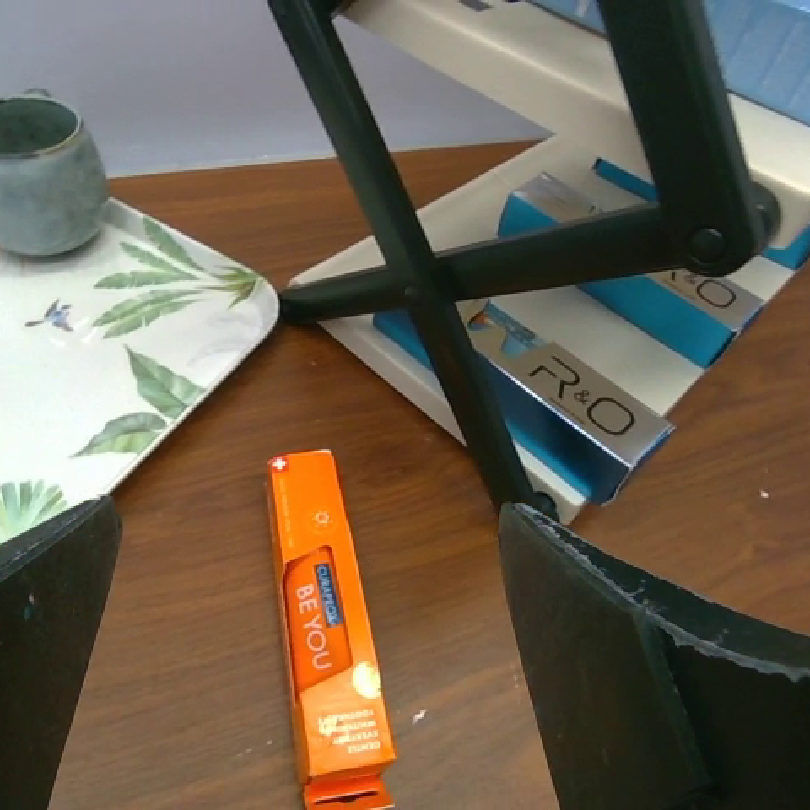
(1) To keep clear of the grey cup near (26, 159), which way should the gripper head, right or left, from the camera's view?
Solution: right
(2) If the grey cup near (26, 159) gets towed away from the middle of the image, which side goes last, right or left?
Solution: right
